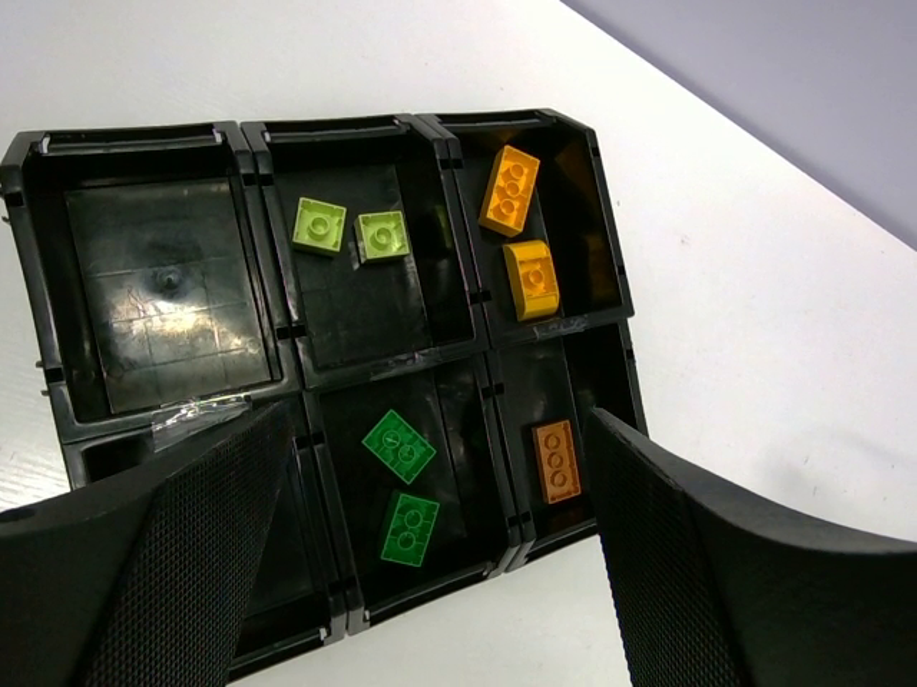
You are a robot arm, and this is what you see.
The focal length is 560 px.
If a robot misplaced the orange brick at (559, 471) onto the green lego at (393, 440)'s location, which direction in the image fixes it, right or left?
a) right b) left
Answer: a)
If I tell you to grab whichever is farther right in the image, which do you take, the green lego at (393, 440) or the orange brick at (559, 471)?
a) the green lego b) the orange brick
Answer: b)
